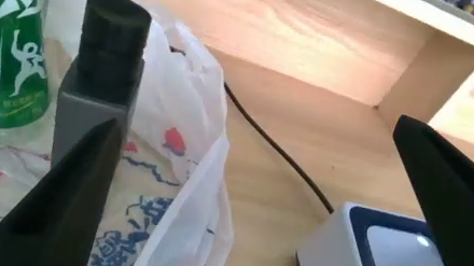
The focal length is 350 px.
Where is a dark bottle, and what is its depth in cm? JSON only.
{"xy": [98, 89], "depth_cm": 17.7}
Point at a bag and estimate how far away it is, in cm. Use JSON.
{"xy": [165, 234], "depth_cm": 20.9}
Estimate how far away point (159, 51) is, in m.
0.33
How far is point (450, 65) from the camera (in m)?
0.46
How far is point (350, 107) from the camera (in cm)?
54.0
